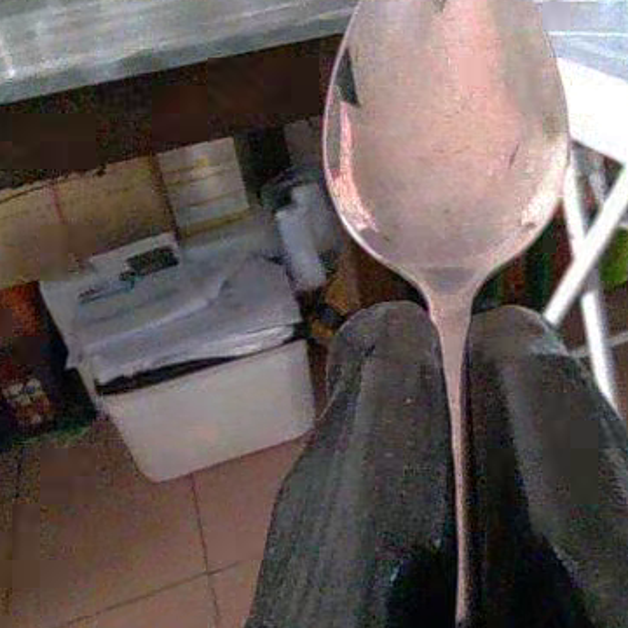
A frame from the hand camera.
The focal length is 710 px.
Which way across the photo must the spoon at (447, 129) be dragged so that it reaches the white box at (206, 417)? Answer right or left. Answer: left
Considering only the image's vertical axis, to reach the white box at (206, 417), which way does the spoon at (447, 129) need to move? Answer: down
i need to know: does the white box at (206, 417) go farther from the camera or closer to the camera when it's moved to the spoon at (447, 129)? Answer: closer
